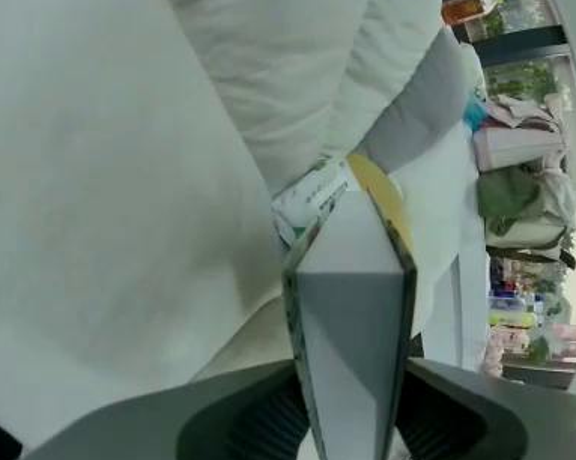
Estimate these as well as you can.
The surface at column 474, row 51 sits 17.0 inches from the camera.
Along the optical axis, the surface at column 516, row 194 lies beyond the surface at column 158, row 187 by 10.6 inches.
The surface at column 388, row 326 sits 2.3 inches from the camera.
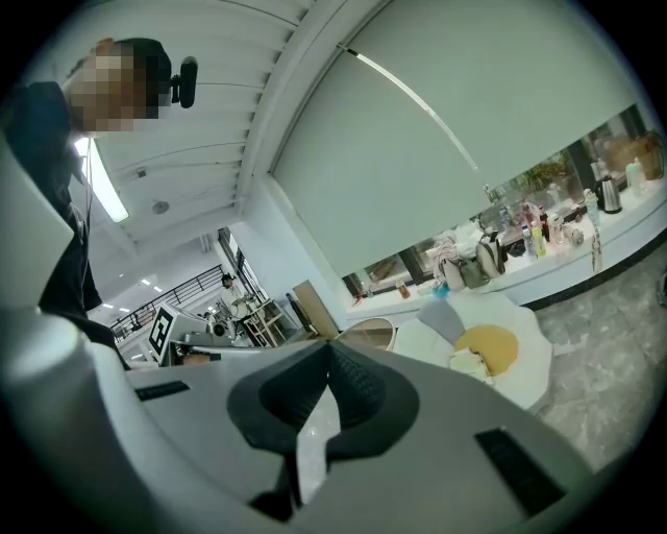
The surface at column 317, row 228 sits 76.4 inches from the camera.
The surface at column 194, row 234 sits 86.4 inches from the camera.
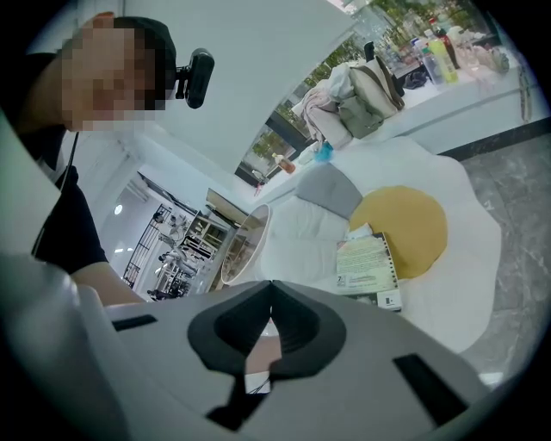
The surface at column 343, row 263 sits 14.8 inches from the camera.
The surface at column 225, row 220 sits 104.4 inches from the camera.
